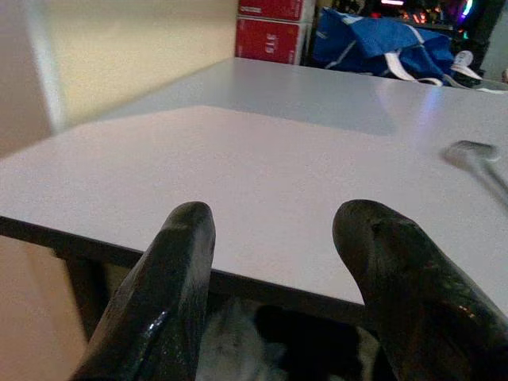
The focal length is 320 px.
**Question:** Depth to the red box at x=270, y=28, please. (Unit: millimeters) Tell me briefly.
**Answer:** Seen from the camera, the red box at x=270, y=28 lies at a depth of 836 millimeters.

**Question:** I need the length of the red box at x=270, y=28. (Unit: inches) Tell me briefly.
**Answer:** The real-world length of the red box at x=270, y=28 comes to approximately 7.9 inches.

